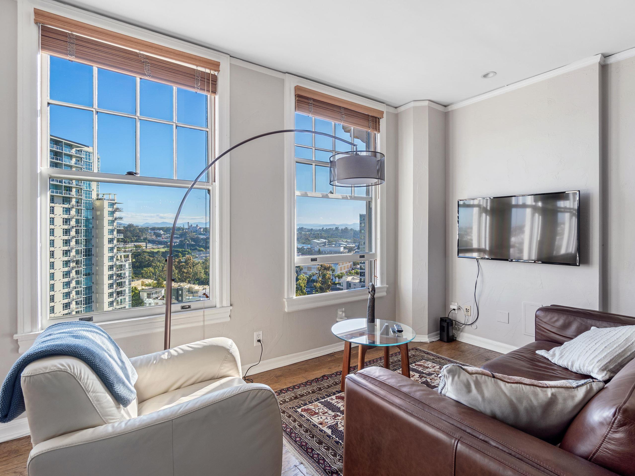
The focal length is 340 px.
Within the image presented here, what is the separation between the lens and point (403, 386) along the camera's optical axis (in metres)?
1.19

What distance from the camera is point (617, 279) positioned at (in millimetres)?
2787

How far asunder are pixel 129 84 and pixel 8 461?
2.37 metres

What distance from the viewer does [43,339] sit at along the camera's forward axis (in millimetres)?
1338

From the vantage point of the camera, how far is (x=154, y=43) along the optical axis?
2.47m

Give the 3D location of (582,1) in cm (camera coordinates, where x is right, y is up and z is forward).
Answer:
(166, 148, 214)

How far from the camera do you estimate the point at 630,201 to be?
2706mm

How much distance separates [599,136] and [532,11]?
123 cm

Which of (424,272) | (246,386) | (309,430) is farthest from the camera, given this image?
(424,272)

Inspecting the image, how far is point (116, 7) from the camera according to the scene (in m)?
2.20

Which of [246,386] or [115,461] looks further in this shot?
[246,386]

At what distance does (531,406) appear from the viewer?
99 cm

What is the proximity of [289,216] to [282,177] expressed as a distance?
0.36 meters

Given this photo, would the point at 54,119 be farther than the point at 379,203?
No

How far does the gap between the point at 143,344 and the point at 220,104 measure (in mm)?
1890

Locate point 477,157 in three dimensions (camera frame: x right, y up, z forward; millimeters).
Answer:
(1695, 855, 3646)

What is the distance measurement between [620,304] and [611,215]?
0.72m

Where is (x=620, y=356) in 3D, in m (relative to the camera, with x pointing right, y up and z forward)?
(1.44, -0.56, 1.64)

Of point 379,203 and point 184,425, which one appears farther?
point 379,203

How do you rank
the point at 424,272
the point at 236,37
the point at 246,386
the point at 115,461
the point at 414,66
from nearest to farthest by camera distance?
1. the point at 115,461
2. the point at 246,386
3. the point at 236,37
4. the point at 414,66
5. the point at 424,272

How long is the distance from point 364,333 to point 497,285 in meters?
1.81

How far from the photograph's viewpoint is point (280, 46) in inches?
104

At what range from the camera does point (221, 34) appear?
249 centimetres
